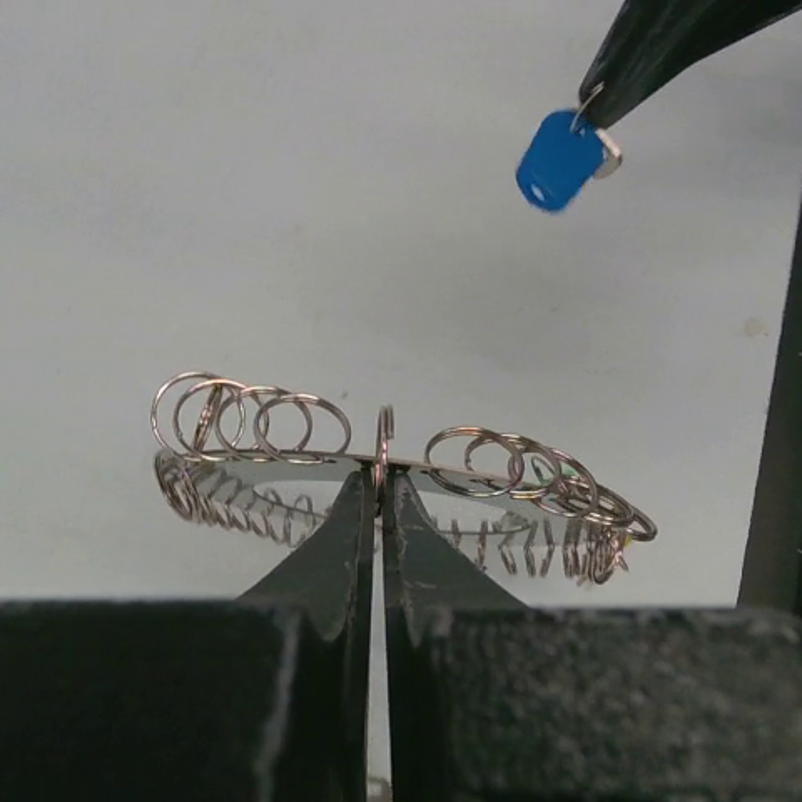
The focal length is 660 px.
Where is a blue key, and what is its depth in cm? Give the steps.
Position in the image: (565, 159)
Endpoints: (537, 130), (582, 186)
Apparent span = √((582 - 537)² + (186 - 130)²) = 72 px
Actual span ≈ 2.2 cm
Depth = focal length · actual span / apparent span = 660 · 2.2 / 72 = 20.2 cm
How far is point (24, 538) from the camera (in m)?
0.418
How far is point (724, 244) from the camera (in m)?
0.421
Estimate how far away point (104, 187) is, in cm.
50.5
